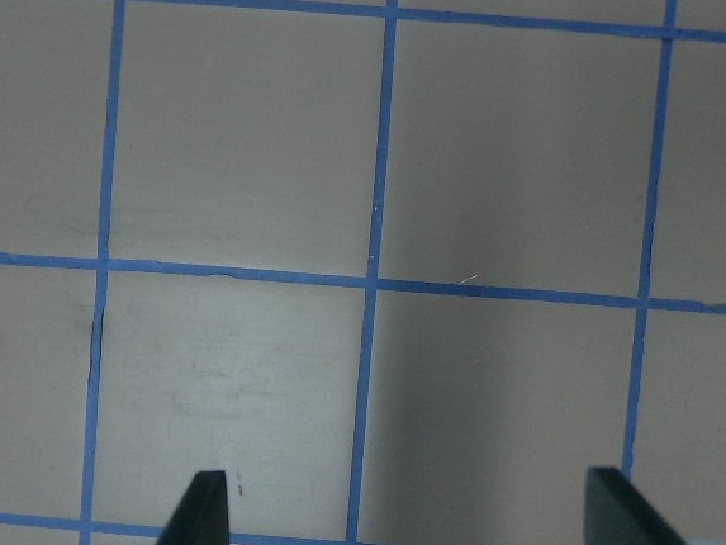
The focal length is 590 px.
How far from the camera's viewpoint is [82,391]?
52.6 centimetres

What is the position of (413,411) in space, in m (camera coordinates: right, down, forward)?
(0.045, 0.124, 0.526)

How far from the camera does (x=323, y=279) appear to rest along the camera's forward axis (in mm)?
524

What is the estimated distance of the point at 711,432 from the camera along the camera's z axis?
0.527 m

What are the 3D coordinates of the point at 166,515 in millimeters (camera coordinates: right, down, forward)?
(-177, 219, 528)

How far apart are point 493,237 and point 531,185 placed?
0.057 metres

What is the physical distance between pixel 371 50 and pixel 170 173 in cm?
20.9

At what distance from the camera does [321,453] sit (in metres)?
0.527

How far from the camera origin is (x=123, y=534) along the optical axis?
0.528 metres

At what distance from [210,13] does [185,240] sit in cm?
20.2

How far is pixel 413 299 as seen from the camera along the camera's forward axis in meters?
0.524

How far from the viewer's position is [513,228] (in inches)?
20.60

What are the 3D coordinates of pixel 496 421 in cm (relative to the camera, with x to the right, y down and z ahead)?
(11.9, 13.3, 52.6)

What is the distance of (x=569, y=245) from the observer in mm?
523

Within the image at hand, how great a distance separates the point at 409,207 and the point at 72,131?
30.8 cm

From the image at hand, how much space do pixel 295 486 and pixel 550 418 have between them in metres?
0.236

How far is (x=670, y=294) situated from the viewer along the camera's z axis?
1.721 feet

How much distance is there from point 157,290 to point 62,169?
13.7 centimetres
